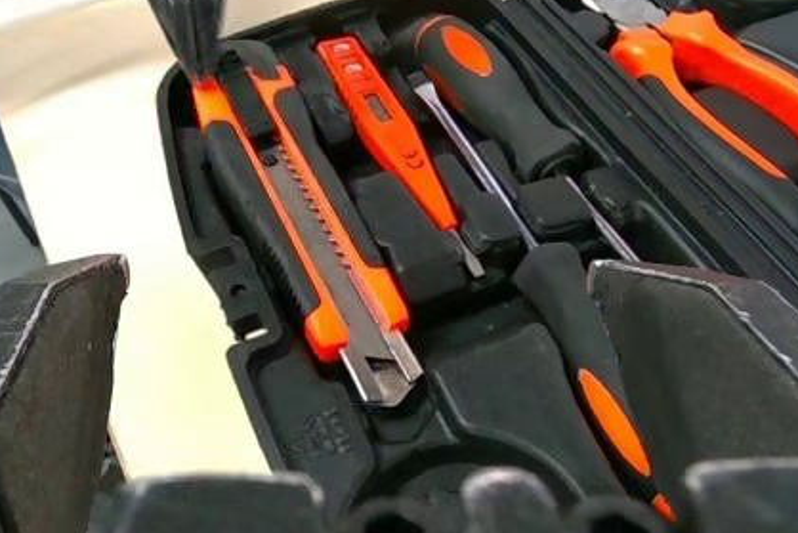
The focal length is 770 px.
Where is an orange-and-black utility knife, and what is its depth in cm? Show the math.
Location: (277, 184)
Endpoints: (260, 250), (351, 204)
Size in the image = sqrt((351 - 260)^2 + (250 - 204)^2) = 102 px
Real size ≈ 3.2 cm
Distance from the camera = focal length * real size / size in the image = 770 * 3.2 / 102 = 24.2 cm
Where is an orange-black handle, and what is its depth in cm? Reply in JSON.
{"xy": [550, 276], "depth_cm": 21.9}
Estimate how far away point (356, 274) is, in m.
0.222
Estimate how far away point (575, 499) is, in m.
0.183
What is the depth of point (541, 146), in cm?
24.9
